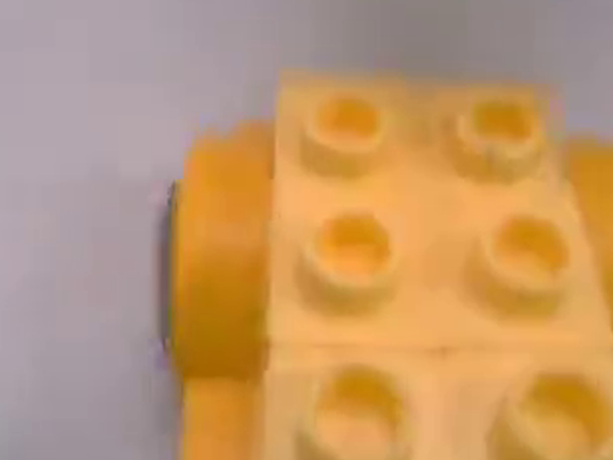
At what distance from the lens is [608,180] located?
9.2 centimetres

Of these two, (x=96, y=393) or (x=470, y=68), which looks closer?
(x=96, y=393)

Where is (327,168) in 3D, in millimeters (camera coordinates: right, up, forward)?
(2, 7, 84)

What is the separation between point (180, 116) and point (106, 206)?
0.024 metres

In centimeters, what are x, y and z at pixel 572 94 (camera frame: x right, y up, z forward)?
(5.2, 2.6, 14.9)

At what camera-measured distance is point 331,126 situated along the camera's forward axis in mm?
89

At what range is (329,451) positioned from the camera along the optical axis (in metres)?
0.062

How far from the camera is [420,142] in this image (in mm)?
87

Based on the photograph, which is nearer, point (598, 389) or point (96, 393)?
point (598, 389)

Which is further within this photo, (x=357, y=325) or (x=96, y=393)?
(x=96, y=393)

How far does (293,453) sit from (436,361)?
0.59 inches

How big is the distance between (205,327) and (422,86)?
0.124 ft

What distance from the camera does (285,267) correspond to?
77 millimetres

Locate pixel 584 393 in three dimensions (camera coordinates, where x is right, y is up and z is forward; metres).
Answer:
(0.024, -0.014, 0.068)

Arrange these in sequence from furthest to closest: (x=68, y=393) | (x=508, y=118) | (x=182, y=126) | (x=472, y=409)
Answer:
(x=182, y=126)
(x=68, y=393)
(x=508, y=118)
(x=472, y=409)

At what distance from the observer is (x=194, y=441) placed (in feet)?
0.276

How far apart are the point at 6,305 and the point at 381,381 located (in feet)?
0.246

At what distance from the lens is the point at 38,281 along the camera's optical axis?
12.4cm

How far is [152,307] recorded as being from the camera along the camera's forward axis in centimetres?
12.1

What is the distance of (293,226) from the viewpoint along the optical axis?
0.079 m

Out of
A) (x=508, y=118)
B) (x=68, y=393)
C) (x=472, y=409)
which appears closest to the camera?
(x=472, y=409)

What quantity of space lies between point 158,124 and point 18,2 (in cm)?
5.2
